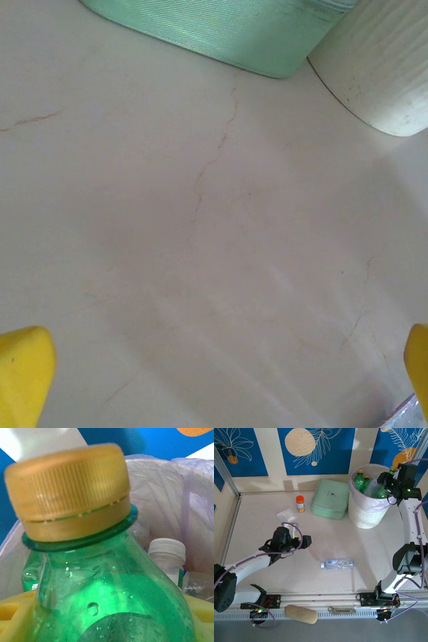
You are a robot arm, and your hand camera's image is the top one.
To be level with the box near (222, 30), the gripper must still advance 9.9 inches.
